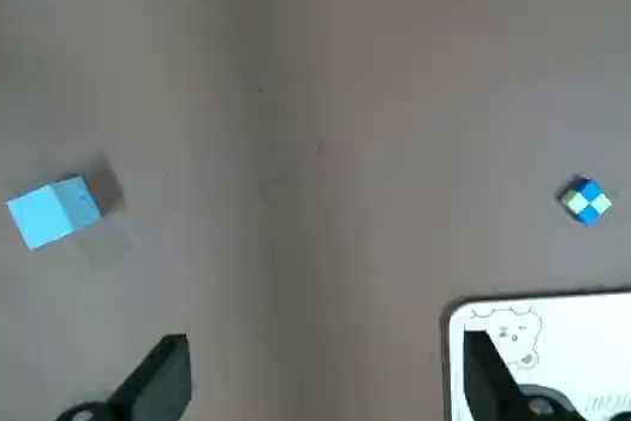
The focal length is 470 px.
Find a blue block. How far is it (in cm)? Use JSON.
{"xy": [51, 212], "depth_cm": 52.7}
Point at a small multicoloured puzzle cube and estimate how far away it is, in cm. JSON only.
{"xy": [583, 199], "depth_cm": 56.5}
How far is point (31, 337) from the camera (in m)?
0.61
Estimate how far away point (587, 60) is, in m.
0.56
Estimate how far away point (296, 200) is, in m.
0.58
